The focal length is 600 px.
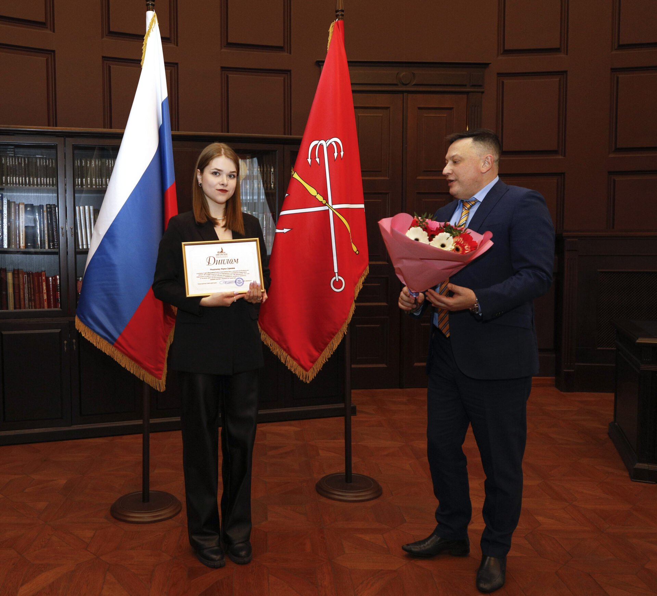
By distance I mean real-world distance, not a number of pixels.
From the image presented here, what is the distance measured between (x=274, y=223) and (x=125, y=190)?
1853 mm

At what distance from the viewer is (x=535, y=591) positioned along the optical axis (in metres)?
2.26

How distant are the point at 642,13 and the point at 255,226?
495cm

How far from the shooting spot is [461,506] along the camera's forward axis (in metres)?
2.43

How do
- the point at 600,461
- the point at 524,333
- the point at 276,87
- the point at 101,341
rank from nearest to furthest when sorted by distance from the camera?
1. the point at 524,333
2. the point at 101,341
3. the point at 600,461
4. the point at 276,87

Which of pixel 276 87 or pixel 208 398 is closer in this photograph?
pixel 208 398

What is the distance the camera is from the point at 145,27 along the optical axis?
504 centimetres

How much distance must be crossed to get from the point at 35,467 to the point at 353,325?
2978 mm

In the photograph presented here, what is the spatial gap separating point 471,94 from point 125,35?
3.11m

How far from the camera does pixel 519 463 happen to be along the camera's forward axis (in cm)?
224

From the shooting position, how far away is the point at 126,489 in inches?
129

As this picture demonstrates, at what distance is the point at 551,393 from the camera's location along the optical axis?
5.45 metres

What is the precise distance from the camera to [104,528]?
9.16 feet

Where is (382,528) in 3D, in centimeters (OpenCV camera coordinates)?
(25, 108, 280)

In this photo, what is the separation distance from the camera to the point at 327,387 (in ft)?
15.5

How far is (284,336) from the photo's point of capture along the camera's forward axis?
3.06m

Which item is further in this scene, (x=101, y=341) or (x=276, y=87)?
(x=276, y=87)

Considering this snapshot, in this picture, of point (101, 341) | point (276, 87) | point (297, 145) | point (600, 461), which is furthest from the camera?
point (276, 87)

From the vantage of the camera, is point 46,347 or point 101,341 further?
point 46,347

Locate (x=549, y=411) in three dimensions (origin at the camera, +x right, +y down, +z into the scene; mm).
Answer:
(1799, 923, 4840)

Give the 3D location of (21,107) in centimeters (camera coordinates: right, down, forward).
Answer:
(-240, -149, 466)

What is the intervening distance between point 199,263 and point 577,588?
1914mm

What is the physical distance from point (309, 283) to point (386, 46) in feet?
11.2
